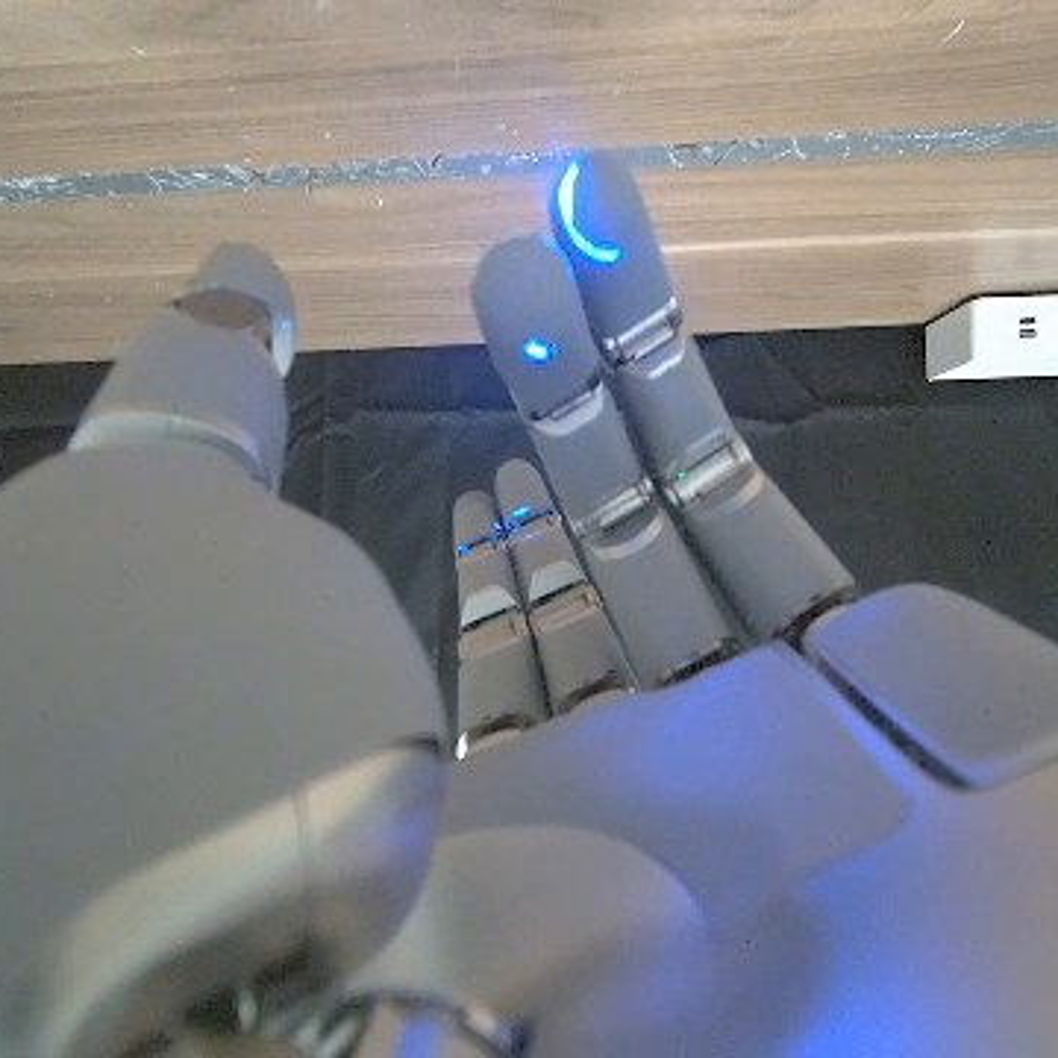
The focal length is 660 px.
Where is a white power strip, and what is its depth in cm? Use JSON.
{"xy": [1035, 336], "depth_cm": 48.2}
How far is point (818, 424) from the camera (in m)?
0.548
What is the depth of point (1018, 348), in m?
0.487
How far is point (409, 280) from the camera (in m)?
0.414
